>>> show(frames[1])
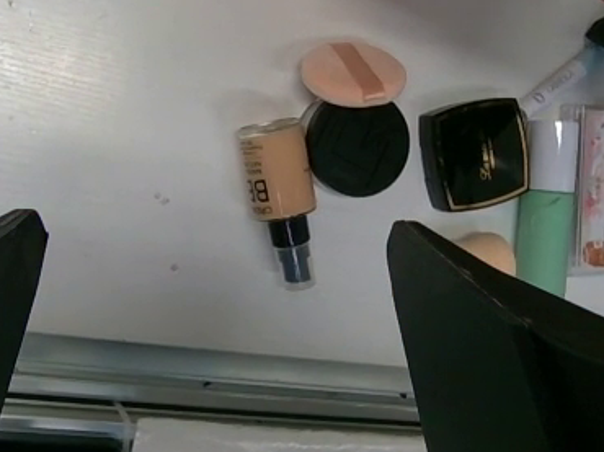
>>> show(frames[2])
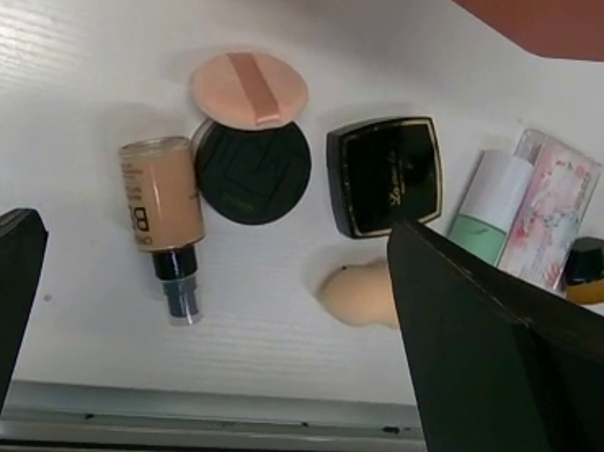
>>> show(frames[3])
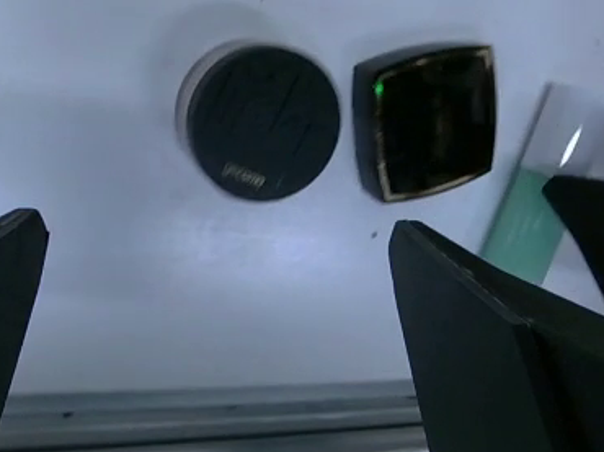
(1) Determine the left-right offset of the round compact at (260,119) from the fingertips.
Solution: My estimate is 1.3 centimetres right.
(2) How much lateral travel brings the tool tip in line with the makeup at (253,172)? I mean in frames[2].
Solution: 1.3 centimetres right, more or less.
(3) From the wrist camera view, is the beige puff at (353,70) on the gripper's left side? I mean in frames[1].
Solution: Nope.
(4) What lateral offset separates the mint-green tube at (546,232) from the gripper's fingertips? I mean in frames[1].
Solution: 20.2 centimetres right, roughly.
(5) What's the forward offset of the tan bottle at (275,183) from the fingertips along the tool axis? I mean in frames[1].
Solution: I'd say 12.7 centimetres.
